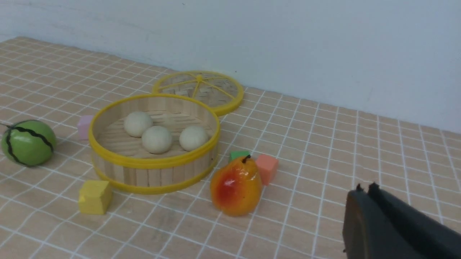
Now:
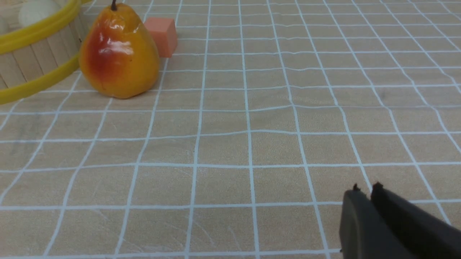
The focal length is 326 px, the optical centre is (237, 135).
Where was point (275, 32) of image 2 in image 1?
[353, 185]
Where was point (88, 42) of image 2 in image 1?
[220, 178]
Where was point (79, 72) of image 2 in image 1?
[204, 182]
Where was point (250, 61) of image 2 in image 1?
[325, 208]
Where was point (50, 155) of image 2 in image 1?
[176, 247]
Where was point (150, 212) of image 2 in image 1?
out of view
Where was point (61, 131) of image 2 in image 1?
[185, 230]
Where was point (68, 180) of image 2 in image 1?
out of view
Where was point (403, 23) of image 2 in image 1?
out of view
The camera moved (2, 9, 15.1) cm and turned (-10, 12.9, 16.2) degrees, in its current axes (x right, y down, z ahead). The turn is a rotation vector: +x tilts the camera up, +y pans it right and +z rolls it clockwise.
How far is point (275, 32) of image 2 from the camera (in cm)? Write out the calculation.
In image 1: (353, 185)
Lens distortion: small
Without the rotation = (353, 185) rotated by (10, -12.9, -16.2) degrees = (277, 105)
Shift in y = 105 - 32 = 73 px
Pixels from centre = 105 - 135 = -30 px
Depth = (focal length · move down - pixels from centre · move ahead) / shift = (326 · 9 - (-30) · 15.1) / 73 = (2934 - (-453)) / 73 = 3387 / 73 = 46.4 cm
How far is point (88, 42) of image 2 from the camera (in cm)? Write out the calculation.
In image 1: (220, 178)
Lens distortion: small
Without the rotation = (220, 178) rotated by (10, -12.9, -16.2) degrees = (151, 136)
Shift in y = 136 - 42 = 94 px
Pixels from centre = 136 - 135 = 1 px
Depth = (focal length · move down - pixels from centre · move ahead) / shift = (326 · 9 - 1 · 15.1) / 94 = (2934 - 15.1) / 94 = 2918.9 / 94 = 31.1 cm
